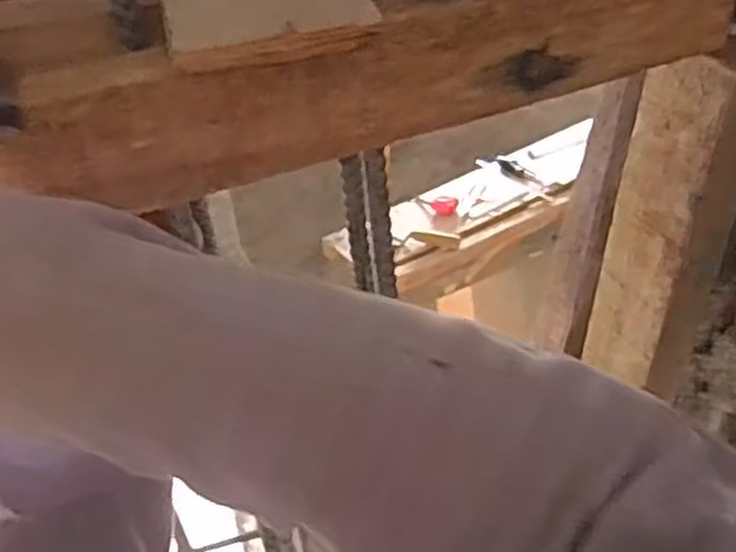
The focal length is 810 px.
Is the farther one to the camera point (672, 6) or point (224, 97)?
point (672, 6)

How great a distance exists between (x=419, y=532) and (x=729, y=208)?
300 mm

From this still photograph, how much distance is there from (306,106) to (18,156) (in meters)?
0.108

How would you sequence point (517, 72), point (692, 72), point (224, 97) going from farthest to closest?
point (692, 72) > point (517, 72) > point (224, 97)

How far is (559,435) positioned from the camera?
0.769 feet

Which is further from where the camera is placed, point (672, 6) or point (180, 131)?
point (672, 6)

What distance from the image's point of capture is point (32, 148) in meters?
0.292

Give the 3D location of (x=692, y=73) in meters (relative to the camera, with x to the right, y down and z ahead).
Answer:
(0.163, -0.101, 0.403)

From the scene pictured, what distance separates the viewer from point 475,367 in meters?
0.235

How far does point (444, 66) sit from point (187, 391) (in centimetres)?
19.0

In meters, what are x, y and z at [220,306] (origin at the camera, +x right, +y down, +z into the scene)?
(-0.037, 0.008, 0.201)

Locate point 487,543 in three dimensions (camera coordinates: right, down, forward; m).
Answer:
(0.033, 0.075, 0.229)

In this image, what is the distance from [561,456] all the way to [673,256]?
0.254 m

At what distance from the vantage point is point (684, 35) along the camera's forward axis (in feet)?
1.212

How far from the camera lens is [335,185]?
269.5cm

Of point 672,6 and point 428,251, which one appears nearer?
point 672,6

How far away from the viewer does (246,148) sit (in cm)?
31.8

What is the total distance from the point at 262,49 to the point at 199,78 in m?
0.028

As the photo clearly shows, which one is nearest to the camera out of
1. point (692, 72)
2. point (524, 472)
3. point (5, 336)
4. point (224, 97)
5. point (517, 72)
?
point (5, 336)

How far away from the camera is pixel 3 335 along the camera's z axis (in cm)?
18.3

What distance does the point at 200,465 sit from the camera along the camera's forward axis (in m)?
0.201

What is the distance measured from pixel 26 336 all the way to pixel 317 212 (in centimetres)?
254.6

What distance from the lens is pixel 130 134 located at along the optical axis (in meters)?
0.300
